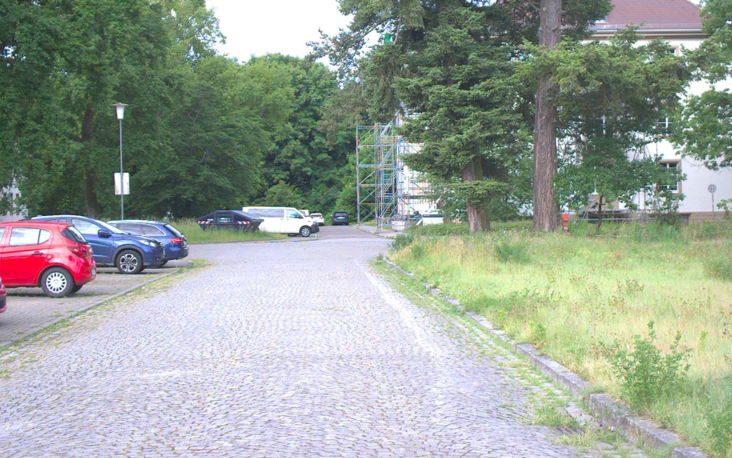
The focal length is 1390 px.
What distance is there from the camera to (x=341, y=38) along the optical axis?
178ft

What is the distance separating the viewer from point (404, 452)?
29.5 feet

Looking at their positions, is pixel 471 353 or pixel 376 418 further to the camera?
pixel 471 353

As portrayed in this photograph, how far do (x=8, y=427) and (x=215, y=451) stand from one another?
235 cm

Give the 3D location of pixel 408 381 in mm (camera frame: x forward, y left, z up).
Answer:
(12888, -395, -1398)

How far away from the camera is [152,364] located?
1447 centimetres

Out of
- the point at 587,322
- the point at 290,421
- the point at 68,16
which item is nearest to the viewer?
the point at 290,421

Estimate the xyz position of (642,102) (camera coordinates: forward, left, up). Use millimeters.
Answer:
(47759, -9513, 4291)

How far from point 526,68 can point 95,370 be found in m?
40.4

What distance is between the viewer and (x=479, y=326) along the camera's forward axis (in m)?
19.2

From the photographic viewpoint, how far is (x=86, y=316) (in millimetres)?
22324

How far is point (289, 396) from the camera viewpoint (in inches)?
455

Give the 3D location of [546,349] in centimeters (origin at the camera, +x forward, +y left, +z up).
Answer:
(1464, -190, -126)

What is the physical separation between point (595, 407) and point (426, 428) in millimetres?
1761

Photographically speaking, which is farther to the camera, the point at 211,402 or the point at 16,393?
the point at 16,393

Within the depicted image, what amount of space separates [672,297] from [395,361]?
8.15m

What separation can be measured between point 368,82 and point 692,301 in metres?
33.4

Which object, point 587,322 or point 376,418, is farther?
point 587,322

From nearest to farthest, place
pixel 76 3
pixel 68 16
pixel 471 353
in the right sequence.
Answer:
pixel 471 353, pixel 68 16, pixel 76 3

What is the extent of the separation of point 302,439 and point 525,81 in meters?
40.5

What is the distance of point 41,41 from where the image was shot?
55.0m

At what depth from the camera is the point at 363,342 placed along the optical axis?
16.4 meters

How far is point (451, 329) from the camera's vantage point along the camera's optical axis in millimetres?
18349
